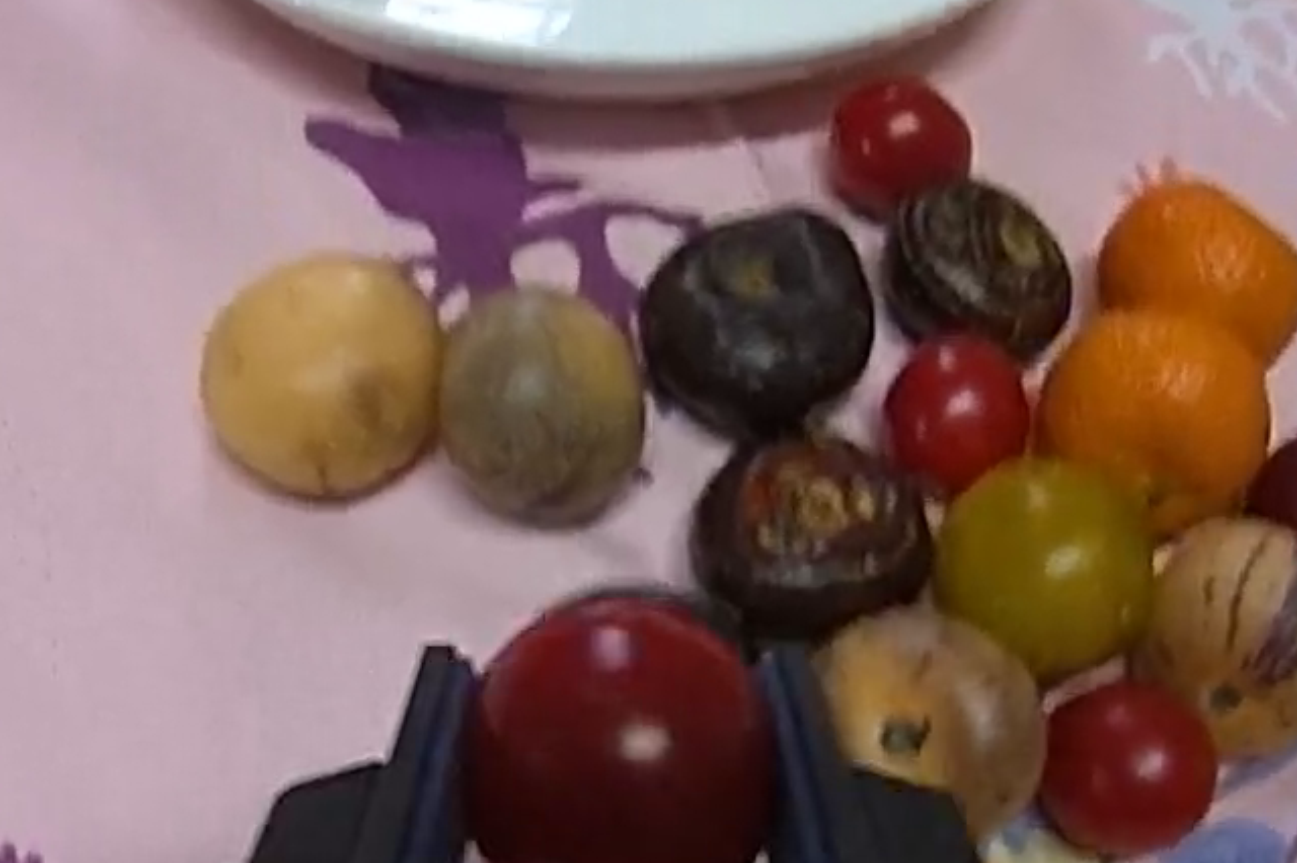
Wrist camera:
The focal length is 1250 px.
If a reach ended at the round small fruit seen at x=323, y=359 instead of the larger red fruit seen at x=615, y=752, which way must the arm go to fix it, left or right? Answer: right
Is `depth(the round small fruit seen at x=323, y=359) - depth(the larger red fruit seen at x=615, y=752)` negative or positive? Answer: positive
Were the two exactly the same model, which would appear tinier in this gripper's view, the larger red fruit seen at x=615, y=752 or the round small fruit seen at x=323, y=359? Answer: the round small fruit
Swinging the camera to the left, is the round small fruit seen at x=323, y=359 lost from view earlier or later than the middle of the current shot? Answer: later
